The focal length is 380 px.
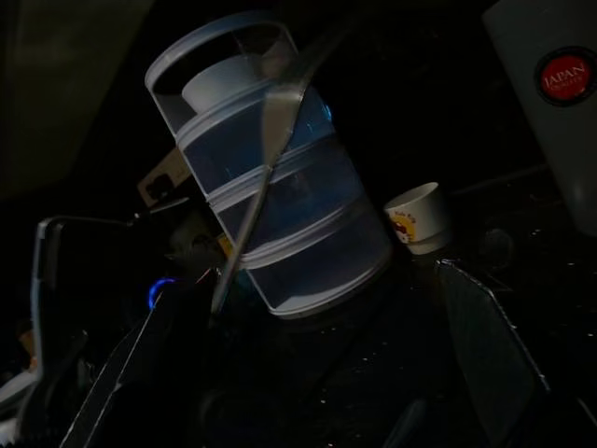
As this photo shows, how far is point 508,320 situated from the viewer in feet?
0.24

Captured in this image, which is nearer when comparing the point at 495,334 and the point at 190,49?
the point at 495,334

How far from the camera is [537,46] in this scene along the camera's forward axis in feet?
1.04

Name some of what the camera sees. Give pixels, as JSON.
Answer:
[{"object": "fork", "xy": [278, 121]}]

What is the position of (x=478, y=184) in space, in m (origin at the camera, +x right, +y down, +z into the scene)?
(0.259, -0.045, 0.534)

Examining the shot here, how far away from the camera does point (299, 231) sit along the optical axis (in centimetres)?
52.6

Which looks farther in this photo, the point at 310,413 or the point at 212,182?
the point at 212,182

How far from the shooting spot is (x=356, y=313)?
1.544ft

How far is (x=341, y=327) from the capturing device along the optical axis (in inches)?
17.95

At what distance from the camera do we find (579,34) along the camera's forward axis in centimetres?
29.3

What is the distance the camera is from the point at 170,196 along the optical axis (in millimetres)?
1007

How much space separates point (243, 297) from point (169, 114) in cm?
30.9

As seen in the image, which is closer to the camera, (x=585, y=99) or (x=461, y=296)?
(x=461, y=296)

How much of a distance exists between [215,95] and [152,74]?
88 mm

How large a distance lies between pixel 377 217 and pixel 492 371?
0.52 metres

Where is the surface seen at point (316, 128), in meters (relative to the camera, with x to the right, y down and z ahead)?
(0.029, -0.130, 0.554)

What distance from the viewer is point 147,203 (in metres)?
1.10

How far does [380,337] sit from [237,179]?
28.3 centimetres
